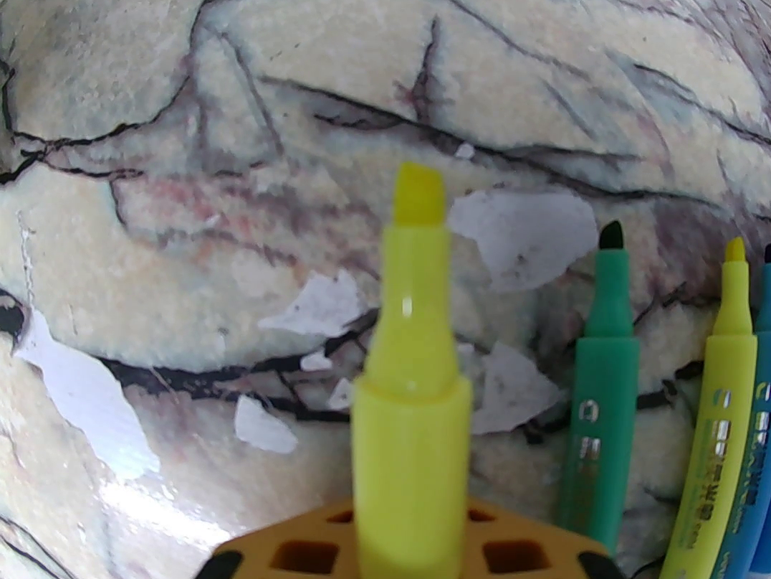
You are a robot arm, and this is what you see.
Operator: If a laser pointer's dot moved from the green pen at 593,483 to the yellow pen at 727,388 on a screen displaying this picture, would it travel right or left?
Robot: right
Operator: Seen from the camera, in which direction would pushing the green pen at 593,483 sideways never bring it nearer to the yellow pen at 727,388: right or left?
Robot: left
